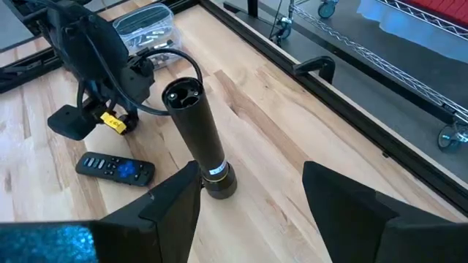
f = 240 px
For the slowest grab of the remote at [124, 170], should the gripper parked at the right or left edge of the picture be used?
right
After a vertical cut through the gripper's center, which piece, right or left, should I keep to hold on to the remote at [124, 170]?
left
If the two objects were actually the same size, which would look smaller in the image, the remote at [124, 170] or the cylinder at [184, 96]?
the remote
